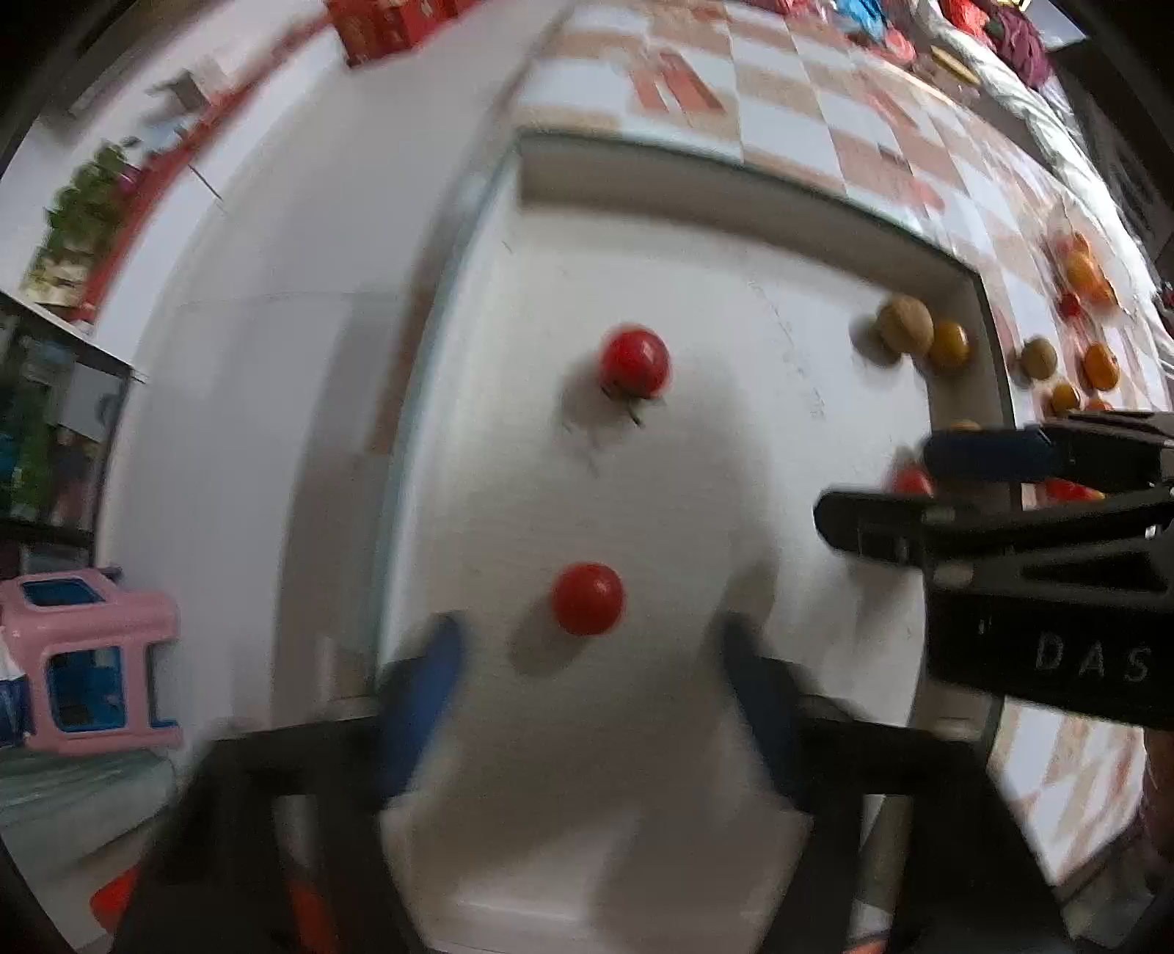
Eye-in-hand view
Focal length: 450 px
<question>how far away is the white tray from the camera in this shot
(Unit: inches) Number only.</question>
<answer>4.8</answer>
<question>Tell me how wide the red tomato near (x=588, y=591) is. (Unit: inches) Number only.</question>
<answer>0.7</answer>
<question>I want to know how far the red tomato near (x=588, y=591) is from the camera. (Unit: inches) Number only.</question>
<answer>4.5</answer>
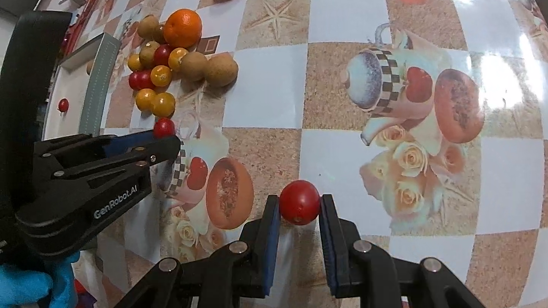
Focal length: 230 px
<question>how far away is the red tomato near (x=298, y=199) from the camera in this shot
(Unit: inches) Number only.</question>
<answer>4.2</answer>
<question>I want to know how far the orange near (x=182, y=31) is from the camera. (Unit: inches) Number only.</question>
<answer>6.7</answer>
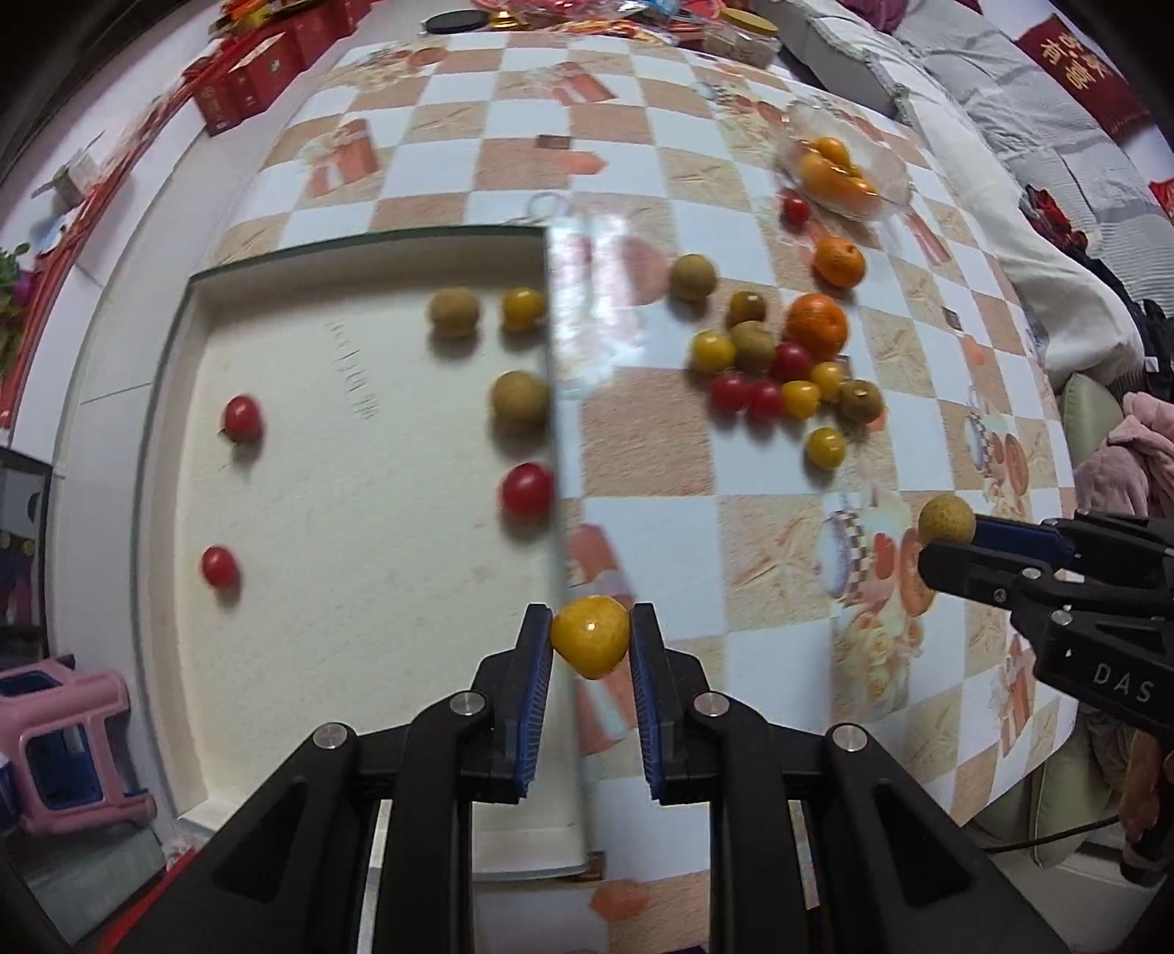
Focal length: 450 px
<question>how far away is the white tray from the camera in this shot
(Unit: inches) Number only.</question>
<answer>7.0</answer>
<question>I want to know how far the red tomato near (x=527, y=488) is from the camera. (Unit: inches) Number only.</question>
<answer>7.1</answer>
